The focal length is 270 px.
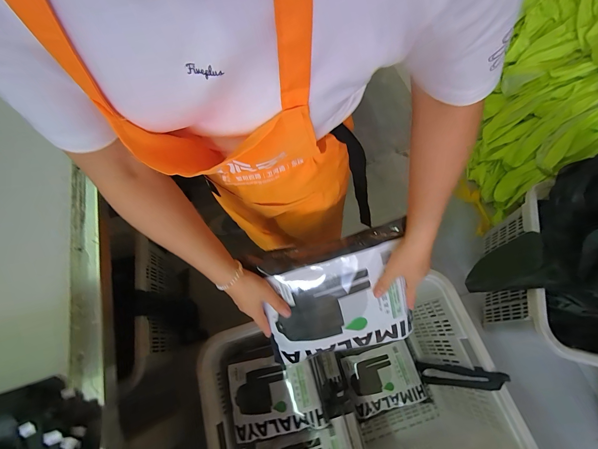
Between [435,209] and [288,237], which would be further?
[288,237]

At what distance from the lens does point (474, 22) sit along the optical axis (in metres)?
0.190

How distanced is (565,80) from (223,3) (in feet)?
4.806

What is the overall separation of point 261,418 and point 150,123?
820mm

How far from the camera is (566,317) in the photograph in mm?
865

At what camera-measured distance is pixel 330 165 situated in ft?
1.458

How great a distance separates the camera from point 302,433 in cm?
77.7

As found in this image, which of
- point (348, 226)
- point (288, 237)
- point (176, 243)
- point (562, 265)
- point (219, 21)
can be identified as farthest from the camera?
point (562, 265)

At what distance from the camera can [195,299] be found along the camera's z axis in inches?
49.81

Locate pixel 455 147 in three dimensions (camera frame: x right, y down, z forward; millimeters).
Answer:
(195, -97, 342)

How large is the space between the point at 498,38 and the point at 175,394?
122.1cm

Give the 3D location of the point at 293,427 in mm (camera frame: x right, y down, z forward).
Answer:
(-14, 560, 754)

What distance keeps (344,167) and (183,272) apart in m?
1.069

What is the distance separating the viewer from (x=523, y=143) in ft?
3.871

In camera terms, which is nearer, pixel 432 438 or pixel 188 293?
pixel 432 438

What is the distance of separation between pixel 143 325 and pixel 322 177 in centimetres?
77.3

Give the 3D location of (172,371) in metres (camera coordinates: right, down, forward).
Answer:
(-0.467, 0.544, 1.012)

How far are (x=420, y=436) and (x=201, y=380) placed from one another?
0.835m

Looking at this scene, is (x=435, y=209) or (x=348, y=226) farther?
(x=348, y=226)

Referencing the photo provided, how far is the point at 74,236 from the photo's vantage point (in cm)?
49.5

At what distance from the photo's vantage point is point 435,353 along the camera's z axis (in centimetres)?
101.1

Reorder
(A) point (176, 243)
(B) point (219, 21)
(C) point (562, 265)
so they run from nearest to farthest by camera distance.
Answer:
(B) point (219, 21) → (A) point (176, 243) → (C) point (562, 265)

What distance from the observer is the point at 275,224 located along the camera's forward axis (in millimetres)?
588
